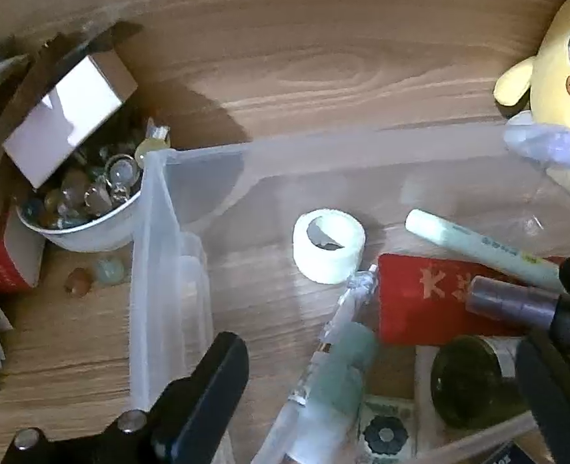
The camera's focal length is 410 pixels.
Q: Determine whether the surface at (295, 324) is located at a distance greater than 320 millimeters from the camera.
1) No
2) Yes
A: 1) No
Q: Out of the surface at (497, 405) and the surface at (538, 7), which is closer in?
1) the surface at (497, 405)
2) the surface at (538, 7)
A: 1) the surface at (497, 405)
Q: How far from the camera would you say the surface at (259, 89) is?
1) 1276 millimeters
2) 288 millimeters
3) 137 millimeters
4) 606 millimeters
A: 2) 288 millimeters
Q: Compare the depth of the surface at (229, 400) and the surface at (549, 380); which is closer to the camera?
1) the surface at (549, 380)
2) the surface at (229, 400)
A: 1) the surface at (549, 380)
